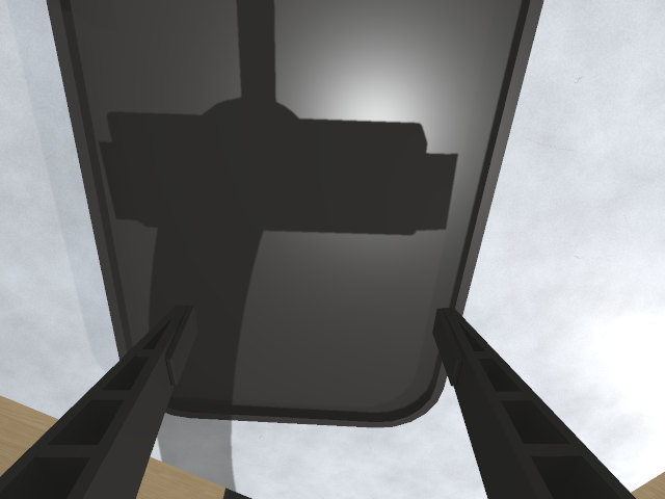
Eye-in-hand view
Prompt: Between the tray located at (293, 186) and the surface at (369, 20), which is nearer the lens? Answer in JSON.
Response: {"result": "surface at (369, 20)"}

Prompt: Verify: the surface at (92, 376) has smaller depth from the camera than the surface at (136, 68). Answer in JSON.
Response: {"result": false}

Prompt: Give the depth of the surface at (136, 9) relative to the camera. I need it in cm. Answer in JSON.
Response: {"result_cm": 18.2}

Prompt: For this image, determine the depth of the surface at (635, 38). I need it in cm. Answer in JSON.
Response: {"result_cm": 18.9}

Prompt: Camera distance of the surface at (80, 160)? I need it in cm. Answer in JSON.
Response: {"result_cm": 20.4}

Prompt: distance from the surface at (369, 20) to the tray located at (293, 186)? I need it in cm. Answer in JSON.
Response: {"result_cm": 8.4}

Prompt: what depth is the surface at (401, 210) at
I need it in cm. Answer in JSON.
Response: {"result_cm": 22.4}

